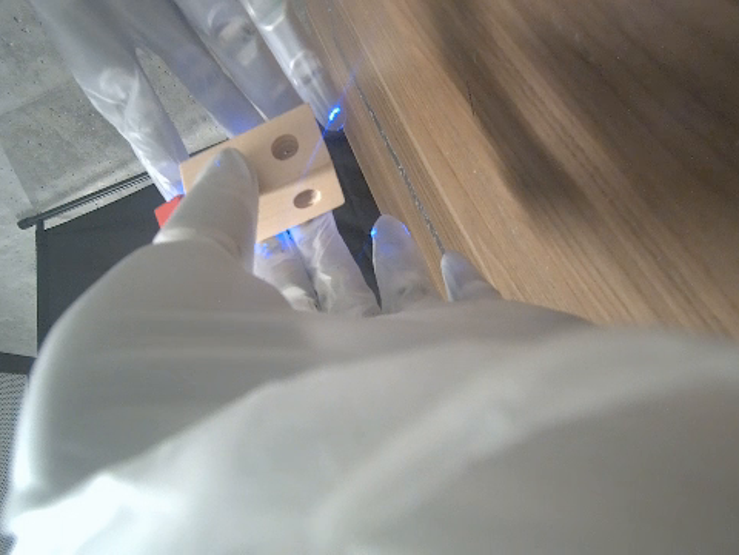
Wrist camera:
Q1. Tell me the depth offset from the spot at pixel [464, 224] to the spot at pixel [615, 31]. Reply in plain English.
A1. Close to -191 millimeters.

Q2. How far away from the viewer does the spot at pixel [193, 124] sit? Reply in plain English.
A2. The depth is 847 millimeters.

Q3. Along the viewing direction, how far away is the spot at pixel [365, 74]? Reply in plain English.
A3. Approximately 457 millimeters.

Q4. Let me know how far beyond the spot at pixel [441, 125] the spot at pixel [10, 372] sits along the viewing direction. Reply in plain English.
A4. Depth difference is 1016 millimeters.

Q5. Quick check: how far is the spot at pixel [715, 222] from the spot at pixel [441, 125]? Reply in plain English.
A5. I get 208 millimeters.

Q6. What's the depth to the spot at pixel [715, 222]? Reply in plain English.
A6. Close to 120 millimeters.

